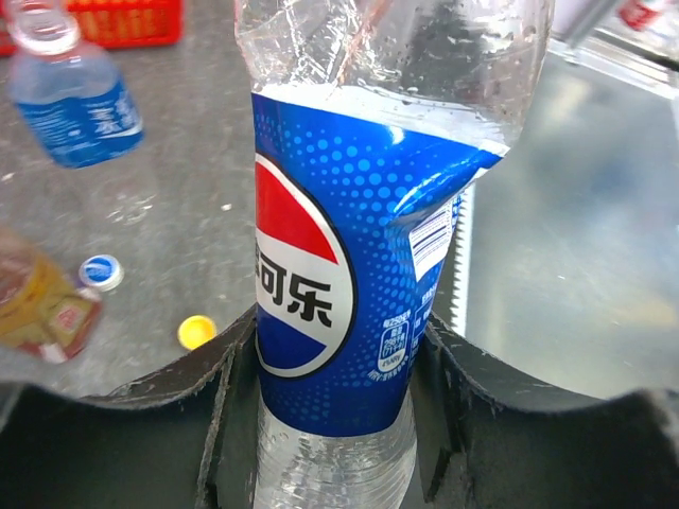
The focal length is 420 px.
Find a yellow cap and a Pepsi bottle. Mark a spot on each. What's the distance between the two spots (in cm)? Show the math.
Yellow cap: at (196, 329), depth ≈ 37.5 cm
Pepsi bottle: at (387, 103), depth ≈ 8.3 cm
Offset across the image ≈ 17.3 cm
Depth offset = 37.5 - 8.3 = 29.2 cm
Total distance = sqrt(offset across the image^2 + depth offset^2) = sqrt(17.3^2 + 29.2^2) = 33.9 cm
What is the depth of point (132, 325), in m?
0.370
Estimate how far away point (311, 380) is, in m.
0.104
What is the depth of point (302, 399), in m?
0.108
